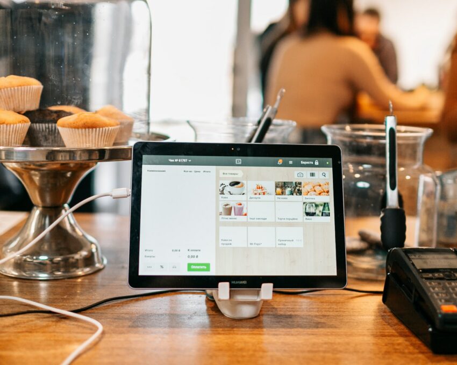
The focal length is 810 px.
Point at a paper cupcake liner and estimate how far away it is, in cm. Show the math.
Position in the image: (88, 136)
Endpoints: (62, 137), (115, 135)
Span in the image = √((115 - 62)² + (137 - 135)²) = 53 px
Actual span ≈ 6.6 cm
Depth = focal length · actual span / span in the image = 810 · 6.6 / 53 = 100.9 cm
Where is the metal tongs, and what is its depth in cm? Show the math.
Position in the image: (391, 189)
Endpoints: (389, 100), (392, 247)
Span in the image = √((392 - 389)² + (247 - 100)²) = 147 px
Actual span ≈ 18.1 cm
Depth = focal length · actual span / span in the image = 810 · 18.1 / 147 = 99.7 cm
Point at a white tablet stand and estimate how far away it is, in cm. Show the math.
Position in the image: (241, 300)
Endpoints: (214, 300), (272, 298)
Span in the image = √((272 - 214)² + (300 - 298)²) = 58 px
Actual span ≈ 6.4 cm
Depth = focal length · actual span / span in the image = 810 · 6.4 / 58 = 89.4 cm
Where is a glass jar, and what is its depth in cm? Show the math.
Position in the image: (373, 190)
Endpoints: (381, 125), (384, 277)
Span in the image = √((384 - 381)² + (277 - 125)²) = 152 px
Actual span ≈ 20.5 cm
Depth = focal length · actual span / span in the image = 810 · 20.5 / 152 = 109.2 cm
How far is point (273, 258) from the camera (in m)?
0.895
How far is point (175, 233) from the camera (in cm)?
89.6
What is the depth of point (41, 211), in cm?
103.4
